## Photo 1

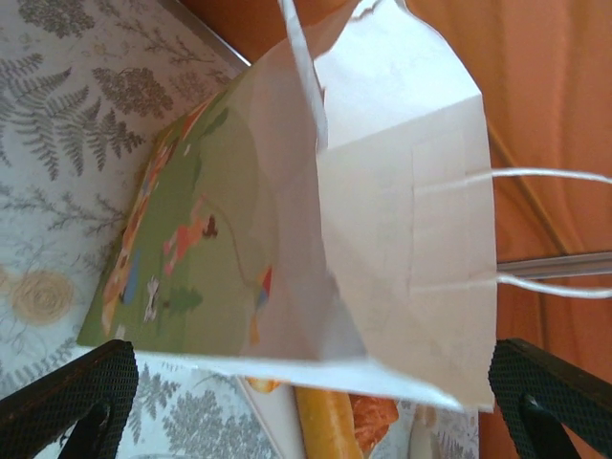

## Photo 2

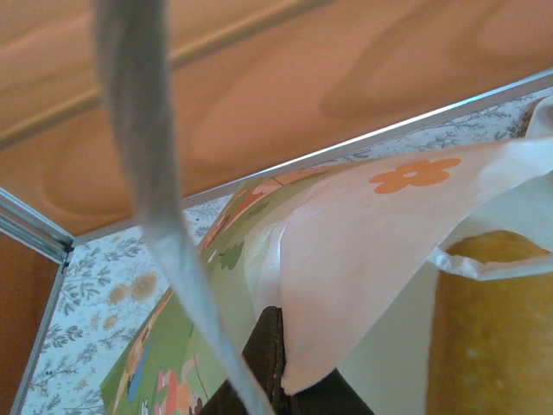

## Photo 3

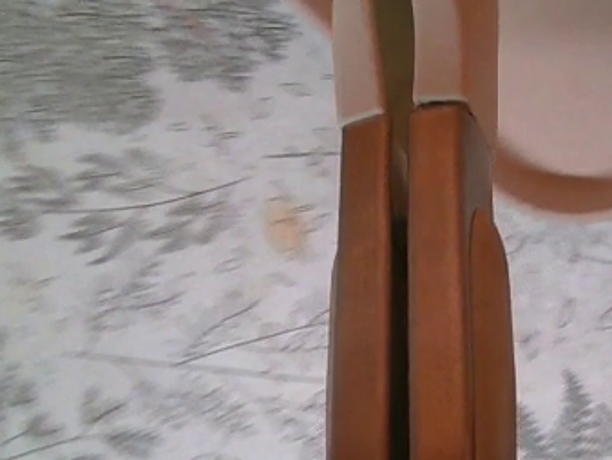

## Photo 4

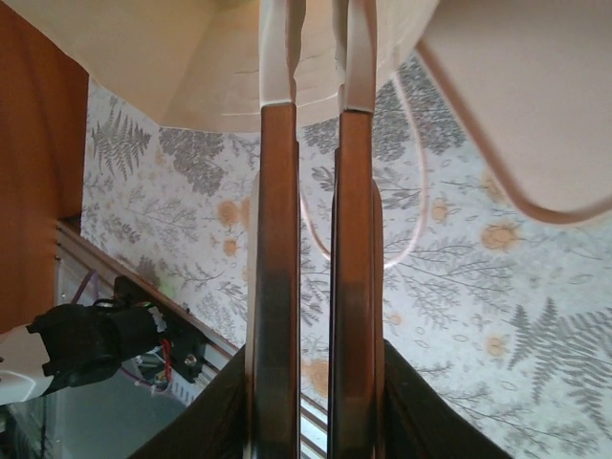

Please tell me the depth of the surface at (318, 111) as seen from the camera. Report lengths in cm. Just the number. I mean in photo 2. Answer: 45.5
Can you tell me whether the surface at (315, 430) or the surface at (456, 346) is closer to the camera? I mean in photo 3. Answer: surface at (456, 346)
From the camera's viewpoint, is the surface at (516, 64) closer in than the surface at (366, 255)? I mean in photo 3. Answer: no
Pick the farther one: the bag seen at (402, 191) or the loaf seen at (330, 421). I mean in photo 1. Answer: loaf
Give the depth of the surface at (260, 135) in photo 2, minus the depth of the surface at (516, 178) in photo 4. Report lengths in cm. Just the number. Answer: 22.3
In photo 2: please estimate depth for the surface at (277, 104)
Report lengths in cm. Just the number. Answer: 44.0
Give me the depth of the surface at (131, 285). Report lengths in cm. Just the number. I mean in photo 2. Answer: 44.8
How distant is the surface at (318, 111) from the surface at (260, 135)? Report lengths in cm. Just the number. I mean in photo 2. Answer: 8.6
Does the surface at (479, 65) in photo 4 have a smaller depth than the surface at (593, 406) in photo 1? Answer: no
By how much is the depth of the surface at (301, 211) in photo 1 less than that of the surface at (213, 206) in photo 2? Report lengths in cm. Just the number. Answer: 34.5
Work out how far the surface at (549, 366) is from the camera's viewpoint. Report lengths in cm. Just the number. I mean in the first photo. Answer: 7.4
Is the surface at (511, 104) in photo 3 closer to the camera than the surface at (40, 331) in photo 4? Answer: yes
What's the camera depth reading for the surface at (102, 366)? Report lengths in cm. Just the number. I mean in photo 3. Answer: 26.1
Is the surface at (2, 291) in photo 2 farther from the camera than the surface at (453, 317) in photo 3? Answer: yes
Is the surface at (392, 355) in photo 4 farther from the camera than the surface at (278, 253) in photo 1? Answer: no
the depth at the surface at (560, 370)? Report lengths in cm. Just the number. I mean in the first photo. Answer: 7.2
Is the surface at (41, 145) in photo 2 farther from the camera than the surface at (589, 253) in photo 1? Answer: no
